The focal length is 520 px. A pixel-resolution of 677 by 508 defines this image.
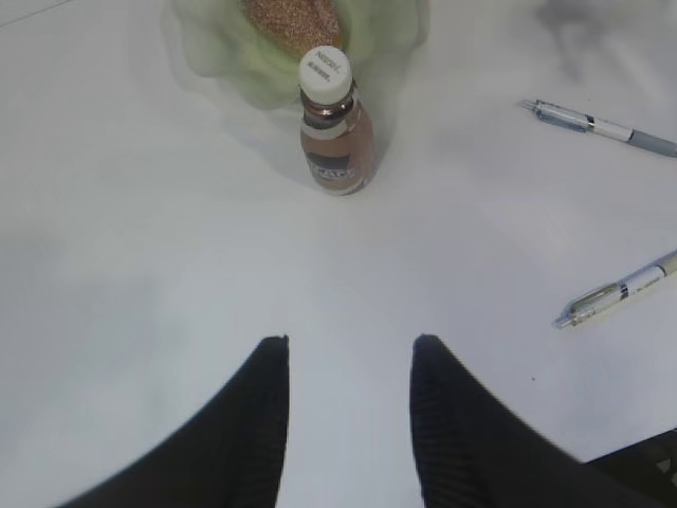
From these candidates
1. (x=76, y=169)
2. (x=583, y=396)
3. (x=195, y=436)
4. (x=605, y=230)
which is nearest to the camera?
(x=195, y=436)

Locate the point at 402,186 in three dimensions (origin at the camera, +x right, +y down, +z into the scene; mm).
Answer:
(56, -45, 462)

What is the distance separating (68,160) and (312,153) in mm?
261

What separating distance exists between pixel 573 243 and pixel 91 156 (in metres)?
0.442

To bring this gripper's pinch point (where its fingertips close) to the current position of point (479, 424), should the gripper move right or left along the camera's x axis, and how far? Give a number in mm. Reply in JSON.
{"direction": "right", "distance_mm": 20}

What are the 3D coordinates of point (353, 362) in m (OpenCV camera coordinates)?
(0.012, 0.103, 0.429)

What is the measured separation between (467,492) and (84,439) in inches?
17.53

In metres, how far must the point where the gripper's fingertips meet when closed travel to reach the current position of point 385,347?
0.317

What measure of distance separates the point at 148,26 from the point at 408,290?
368 mm

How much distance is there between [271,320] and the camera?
0.444 m

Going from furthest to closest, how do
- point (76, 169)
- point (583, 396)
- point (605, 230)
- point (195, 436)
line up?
1. point (76, 169)
2. point (605, 230)
3. point (583, 396)
4. point (195, 436)

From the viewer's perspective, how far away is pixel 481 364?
42.0 cm

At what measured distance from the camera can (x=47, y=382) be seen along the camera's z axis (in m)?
0.449

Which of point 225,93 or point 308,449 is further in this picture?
point 225,93

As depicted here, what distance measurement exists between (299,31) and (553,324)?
325 millimetres

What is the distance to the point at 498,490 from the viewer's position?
0.065 meters

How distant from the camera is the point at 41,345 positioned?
0.457 m

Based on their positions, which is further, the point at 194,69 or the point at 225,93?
the point at 225,93

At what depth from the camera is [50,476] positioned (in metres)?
0.430

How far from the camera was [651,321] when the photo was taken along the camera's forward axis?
0.417 meters

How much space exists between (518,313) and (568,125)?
17.3cm

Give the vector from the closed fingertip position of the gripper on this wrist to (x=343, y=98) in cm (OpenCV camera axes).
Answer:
(0.0, -11.9, 20.8)

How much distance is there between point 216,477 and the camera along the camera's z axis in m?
0.067

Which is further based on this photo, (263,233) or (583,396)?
(263,233)

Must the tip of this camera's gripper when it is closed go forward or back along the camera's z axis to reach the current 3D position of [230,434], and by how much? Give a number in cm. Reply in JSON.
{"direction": "back", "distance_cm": 4.2}

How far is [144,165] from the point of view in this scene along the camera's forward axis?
490 mm

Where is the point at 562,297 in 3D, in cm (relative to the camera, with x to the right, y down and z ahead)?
(18.2, 4.9, 42.7)
